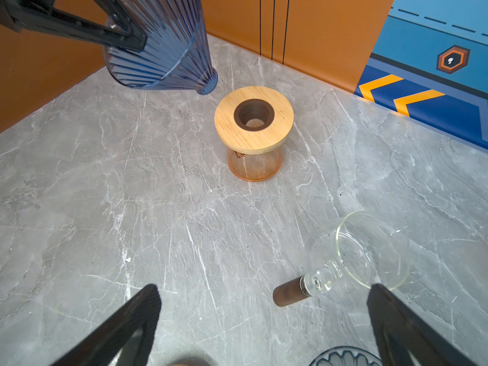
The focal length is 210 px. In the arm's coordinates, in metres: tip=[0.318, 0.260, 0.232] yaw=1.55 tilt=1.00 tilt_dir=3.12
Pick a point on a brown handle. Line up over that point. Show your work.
Brown handle: pixel (288, 293)
Where the gripper would land: (264, 302)
Gap right in the image ≈ 0.028 m
Gap up in the image ≈ 0.007 m
Image right, in the arm's axes = (cos(yaw), sin(yaw)) = (cos(1.55), sin(1.55)) = (0.021, 1.000)
Image up, in the arm's axes = (-sin(yaw), cos(yaw)) = (-1.000, 0.021)
Move = gap right × image right + gap up × image up = 0.028 × (0.021, 1.000) + 0.007 × (-1.000, 0.021) = (-0.006, 0.028) m
Goal = tip + move = (0.318, 0.260) + (-0.006, 0.028) = (0.312, 0.288) m
Distance to move = √((-0.006)² + 0.028²) = 0.029 m
Lined up before moving (within 0.02 m)? 0.029 ≥ 0.02, so no
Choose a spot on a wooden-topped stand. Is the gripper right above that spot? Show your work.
Wooden-topped stand: pixel (253, 119)
Where the gripper would land: (264, 302)
Gap right in the image ≈ -0.017 m
Gap up in the image ≈ 0.239 m
Image right, in the arm's axes = (cos(yaw), sin(yaw)) = (cos(1.55), sin(1.55)) = (0.021, 1.000)
Image up, in the arm's axes = (-sin(yaw), cos(yaw)) = (-1.000, 0.021)
Move = gap right × image right + gap up × image up = -0.017 × (0.021, 1.000) + 0.239 × (-1.000, 0.021) = (-0.239, -0.012) m
Goal = tip + move = (0.318, 0.260) + (-0.239, -0.012) = (0.079, 0.248) m
Distance to move = √((-0.239)² + (-0.012)²) = 0.239 m
Lined up (within 0.02 m)? 0.239 ≥ 0.02, so no
